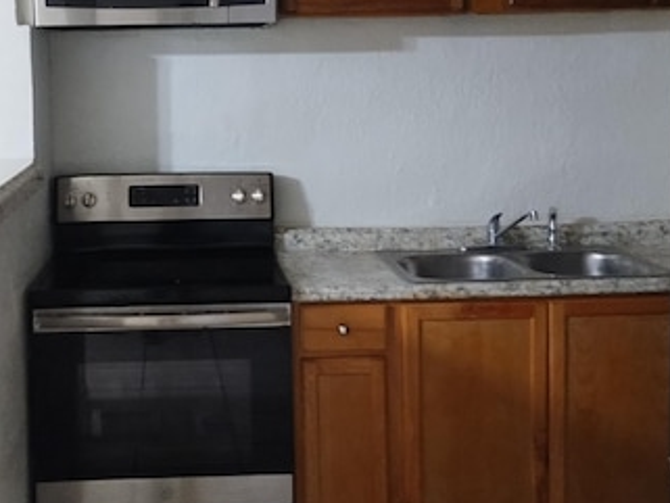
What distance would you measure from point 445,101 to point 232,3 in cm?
82

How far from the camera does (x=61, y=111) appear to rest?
2.73 meters

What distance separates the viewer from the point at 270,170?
2871 mm

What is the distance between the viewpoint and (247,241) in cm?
282

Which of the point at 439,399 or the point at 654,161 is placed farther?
the point at 654,161

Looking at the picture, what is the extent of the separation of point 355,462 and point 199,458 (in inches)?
16.9

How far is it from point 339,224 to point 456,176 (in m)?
0.41

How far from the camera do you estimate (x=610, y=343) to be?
255 cm

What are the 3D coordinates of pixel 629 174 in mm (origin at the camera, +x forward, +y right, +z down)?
(3018, 938, -256)

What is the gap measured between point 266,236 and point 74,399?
816 mm

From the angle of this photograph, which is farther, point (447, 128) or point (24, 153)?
point (447, 128)

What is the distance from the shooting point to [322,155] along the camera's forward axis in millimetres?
2881

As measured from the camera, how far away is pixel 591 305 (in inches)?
99.3

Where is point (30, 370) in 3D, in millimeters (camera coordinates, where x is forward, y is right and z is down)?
(2282, -782, 306)

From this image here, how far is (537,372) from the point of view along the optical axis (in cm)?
254

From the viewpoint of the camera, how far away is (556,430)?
2.58m

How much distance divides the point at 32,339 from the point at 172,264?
21.6 inches

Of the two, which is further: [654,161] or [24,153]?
[654,161]

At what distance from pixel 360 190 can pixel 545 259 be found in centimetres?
61

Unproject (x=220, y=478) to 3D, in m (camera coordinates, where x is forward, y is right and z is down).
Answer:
(2.40, -0.30, 0.59)

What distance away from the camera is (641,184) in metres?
3.03
